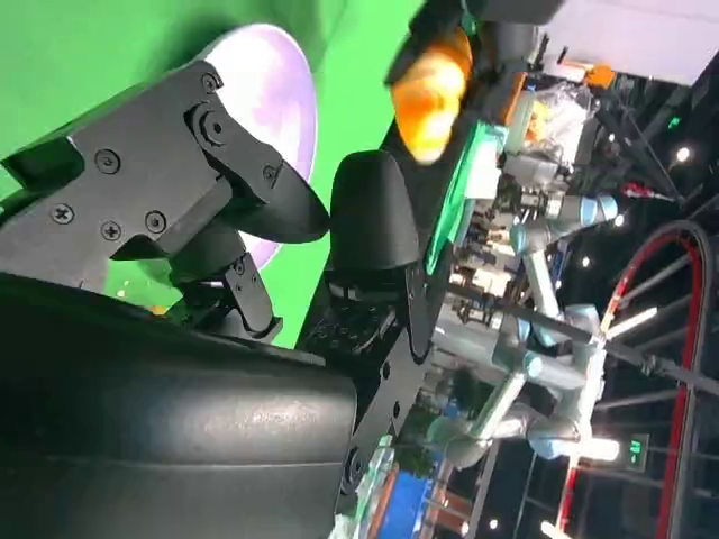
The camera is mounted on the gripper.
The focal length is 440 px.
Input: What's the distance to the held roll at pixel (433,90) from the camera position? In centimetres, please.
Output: approximately 29.3 cm
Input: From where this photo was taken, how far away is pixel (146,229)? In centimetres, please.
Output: approximately 8.1 cm
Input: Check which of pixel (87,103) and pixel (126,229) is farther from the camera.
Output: pixel (87,103)
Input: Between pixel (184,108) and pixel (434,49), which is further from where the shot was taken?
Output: pixel (434,49)
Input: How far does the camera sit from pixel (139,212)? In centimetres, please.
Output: approximately 7.9 cm
